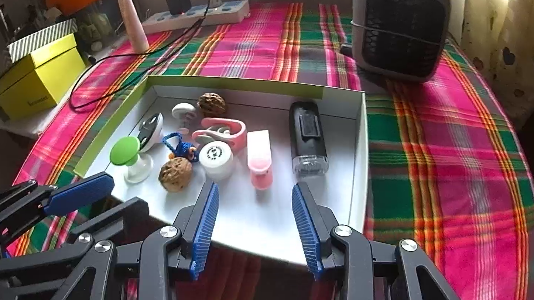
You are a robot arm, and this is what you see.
<question>If a depth cutoff kept only the closer of the heater and the power strip, would the heater be cut out?</question>
<answer>no</answer>
<question>To move the heater off the picture by the shortest route, should it be slid right or left?</question>
<answer>right</answer>
<question>From the camera's view, the space between the heater and the black flashlight lies on which side of the heater, left or right?</question>
<answer>left</answer>
<question>In a NumPy image array indexed as img[row, col] with row 0 at the top, is the row index of the power strip larger than that of the black flashlight?</question>
<answer>no</answer>
<question>Suppose the power strip and the black flashlight traded spots. Would the power strip then be farther from the camera than the black flashlight?</question>
<answer>no</answer>
